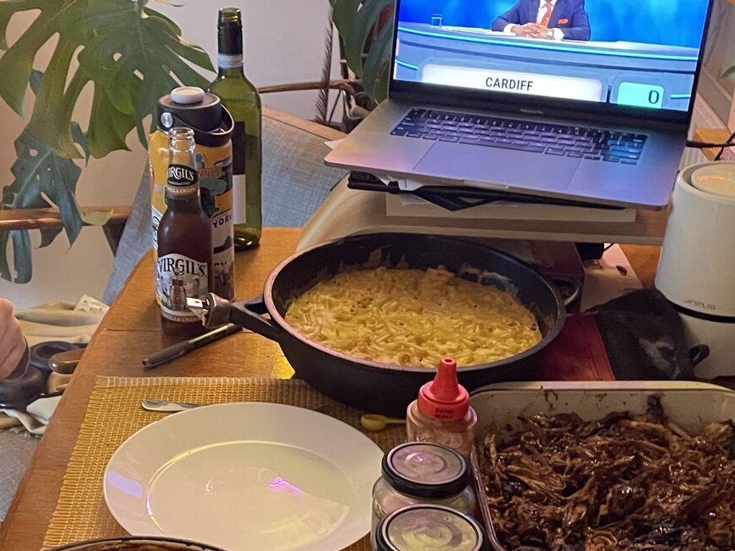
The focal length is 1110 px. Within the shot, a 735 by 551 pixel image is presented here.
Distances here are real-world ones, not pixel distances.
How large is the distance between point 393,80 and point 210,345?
0.58 metres

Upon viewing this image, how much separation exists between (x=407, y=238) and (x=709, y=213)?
0.37 metres

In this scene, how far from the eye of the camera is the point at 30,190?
2.39 metres

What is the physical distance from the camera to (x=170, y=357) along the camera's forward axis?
1.33 meters

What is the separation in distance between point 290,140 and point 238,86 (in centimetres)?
50

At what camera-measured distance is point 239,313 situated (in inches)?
48.0

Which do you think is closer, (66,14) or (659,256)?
(659,256)

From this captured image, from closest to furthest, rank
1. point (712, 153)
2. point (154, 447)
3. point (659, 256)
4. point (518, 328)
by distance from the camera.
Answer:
point (154, 447) → point (518, 328) → point (659, 256) → point (712, 153)

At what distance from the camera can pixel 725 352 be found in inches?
52.7

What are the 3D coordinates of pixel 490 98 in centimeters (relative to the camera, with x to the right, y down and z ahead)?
(18, -26, 171)

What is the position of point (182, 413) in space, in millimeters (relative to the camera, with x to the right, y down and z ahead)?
(-198, 148, 1170)

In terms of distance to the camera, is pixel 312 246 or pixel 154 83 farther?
pixel 154 83

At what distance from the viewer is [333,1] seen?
218 centimetres

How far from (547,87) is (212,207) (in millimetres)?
549

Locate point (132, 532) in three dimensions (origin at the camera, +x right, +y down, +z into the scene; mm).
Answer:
(-217, 238, 995)

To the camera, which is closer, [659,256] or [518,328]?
[518,328]

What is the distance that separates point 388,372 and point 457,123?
2.08 feet

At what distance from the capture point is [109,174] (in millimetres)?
3199

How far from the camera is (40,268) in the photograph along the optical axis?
3332 millimetres

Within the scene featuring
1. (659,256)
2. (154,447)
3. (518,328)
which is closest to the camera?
(154,447)

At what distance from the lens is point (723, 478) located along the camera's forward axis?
1044mm

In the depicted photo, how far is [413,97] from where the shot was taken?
68.6 inches

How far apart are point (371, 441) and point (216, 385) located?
8.3 inches
